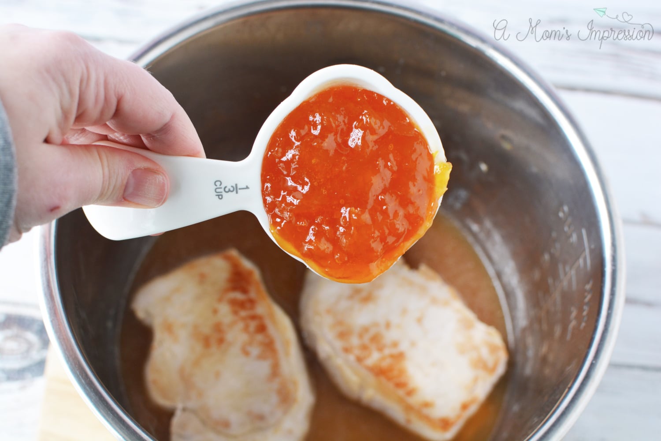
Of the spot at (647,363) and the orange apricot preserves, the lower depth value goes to the orange apricot preserves.
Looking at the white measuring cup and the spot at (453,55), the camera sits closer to the white measuring cup.
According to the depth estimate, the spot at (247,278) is 13.0 in from the camera.
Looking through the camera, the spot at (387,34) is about 11.5 in away.
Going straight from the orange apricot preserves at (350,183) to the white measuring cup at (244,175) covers 1.5 in.
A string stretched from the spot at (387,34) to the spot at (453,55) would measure 1.2 in.
